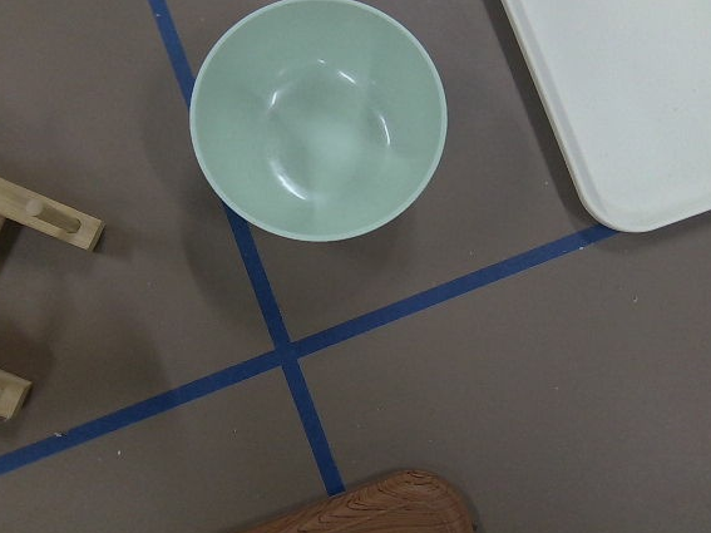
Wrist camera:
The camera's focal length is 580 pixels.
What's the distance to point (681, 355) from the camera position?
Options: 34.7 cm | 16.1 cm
34.7 cm
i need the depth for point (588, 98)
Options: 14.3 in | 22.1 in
14.3 in
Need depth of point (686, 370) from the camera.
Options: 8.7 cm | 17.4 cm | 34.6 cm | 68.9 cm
34.6 cm
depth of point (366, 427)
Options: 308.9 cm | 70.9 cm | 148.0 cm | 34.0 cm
34.0 cm
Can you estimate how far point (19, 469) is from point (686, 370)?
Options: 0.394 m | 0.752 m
0.394 m
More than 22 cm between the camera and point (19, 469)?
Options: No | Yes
Yes
